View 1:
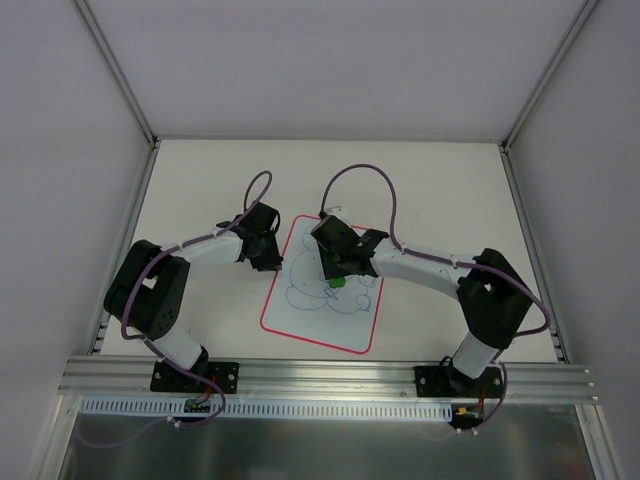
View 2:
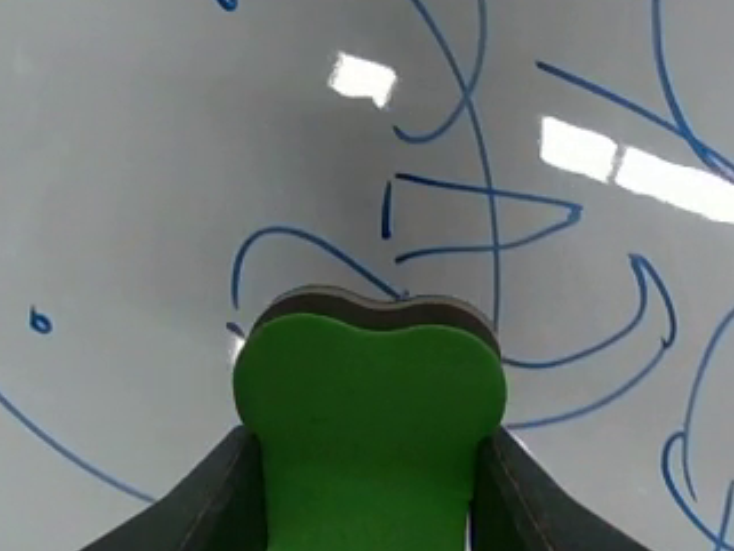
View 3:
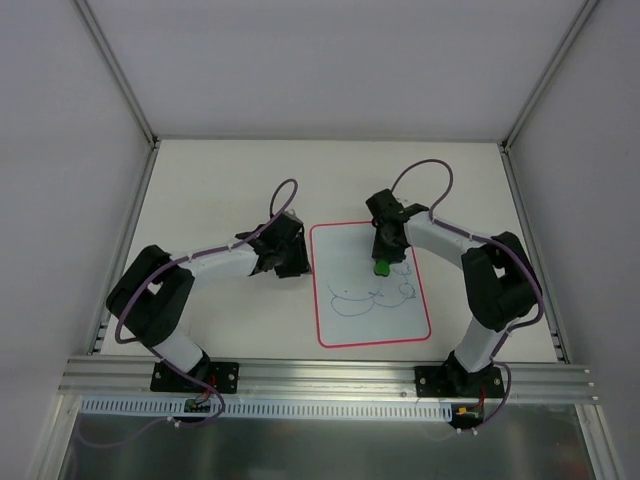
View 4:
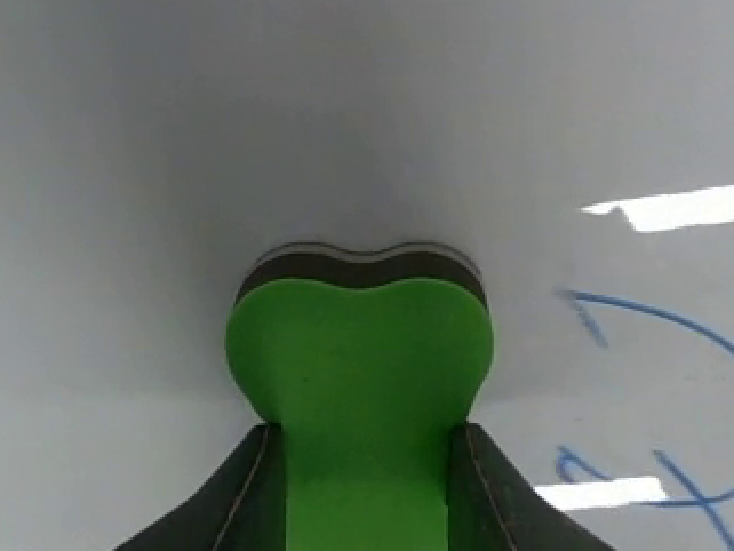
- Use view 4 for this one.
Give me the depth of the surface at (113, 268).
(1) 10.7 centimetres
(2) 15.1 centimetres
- 2
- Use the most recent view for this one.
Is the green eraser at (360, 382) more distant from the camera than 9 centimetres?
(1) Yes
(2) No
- 1
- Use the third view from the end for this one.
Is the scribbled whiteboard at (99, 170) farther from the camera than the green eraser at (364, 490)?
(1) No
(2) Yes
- 2
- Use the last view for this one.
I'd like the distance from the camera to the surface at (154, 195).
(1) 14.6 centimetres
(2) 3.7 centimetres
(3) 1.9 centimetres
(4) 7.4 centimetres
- 1
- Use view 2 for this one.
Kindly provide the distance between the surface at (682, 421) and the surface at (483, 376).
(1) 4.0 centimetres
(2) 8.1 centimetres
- 2
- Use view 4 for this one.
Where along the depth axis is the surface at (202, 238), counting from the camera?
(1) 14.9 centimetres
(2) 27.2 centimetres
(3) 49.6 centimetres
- 1
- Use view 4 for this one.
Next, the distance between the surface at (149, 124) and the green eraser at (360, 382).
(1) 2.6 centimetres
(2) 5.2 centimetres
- 2
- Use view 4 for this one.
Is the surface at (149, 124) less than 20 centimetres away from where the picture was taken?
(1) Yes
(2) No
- 1
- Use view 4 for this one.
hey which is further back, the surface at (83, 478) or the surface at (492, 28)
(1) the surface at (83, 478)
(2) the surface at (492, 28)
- 1
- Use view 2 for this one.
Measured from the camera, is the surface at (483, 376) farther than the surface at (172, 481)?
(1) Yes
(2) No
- 2
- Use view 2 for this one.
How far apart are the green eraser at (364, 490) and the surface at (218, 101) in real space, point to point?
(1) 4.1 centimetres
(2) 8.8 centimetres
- 2
